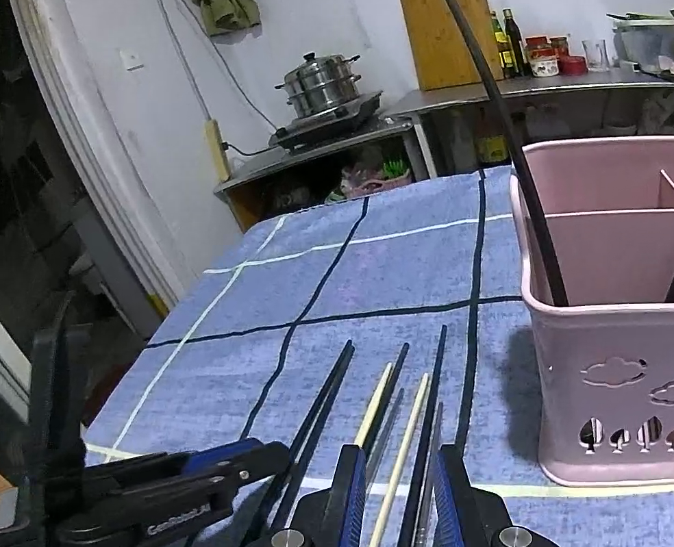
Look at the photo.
- Check whether the surface at x=349, y=52 lies at a greater depth than the surface at x=466, y=401.
A. Yes
B. No
- A
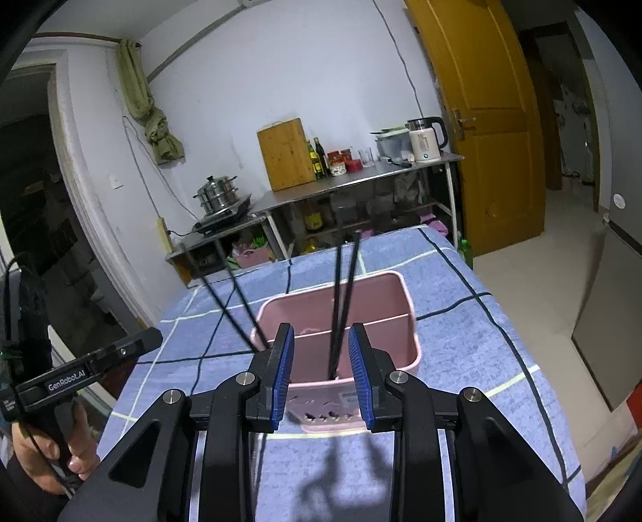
- Check whether the surface at x=321, y=468 lies at a greater depth than the surface at x=429, y=278.
A. No
B. Yes
- A
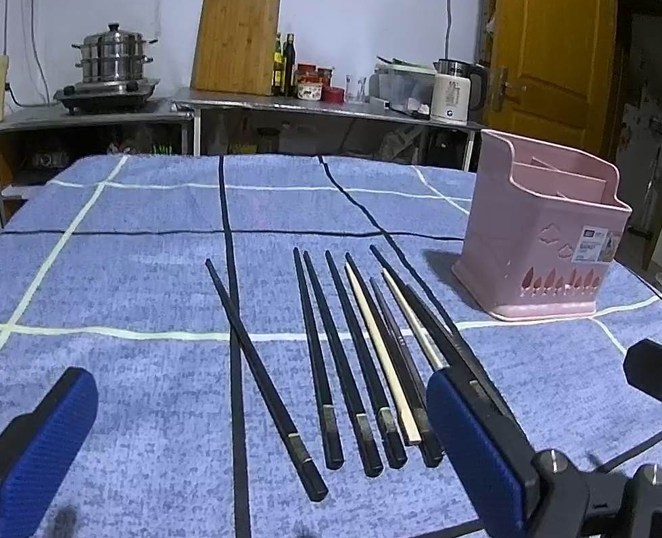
- Check whether the surface at x=475, y=96 lies at a greater depth than the surface at x=373, y=508.
A. No
B. Yes
- B
